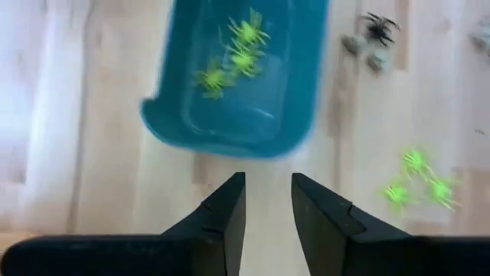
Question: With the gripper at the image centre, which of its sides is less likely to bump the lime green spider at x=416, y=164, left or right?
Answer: Left.

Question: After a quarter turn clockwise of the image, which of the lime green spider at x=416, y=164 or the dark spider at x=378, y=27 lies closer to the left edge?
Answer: The lime green spider.

